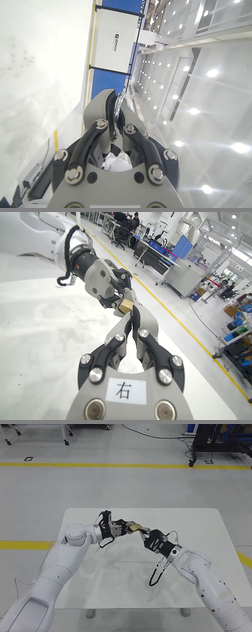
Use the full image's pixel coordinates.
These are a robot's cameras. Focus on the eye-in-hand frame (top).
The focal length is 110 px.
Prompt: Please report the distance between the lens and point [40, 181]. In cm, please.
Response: 150.0

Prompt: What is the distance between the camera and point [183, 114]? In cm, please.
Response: 852.7

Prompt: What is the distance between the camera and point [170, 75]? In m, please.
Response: 10.066

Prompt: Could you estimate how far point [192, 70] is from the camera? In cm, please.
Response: 866.2

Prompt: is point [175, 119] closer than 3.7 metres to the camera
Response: Nope

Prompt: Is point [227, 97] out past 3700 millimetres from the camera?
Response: Yep

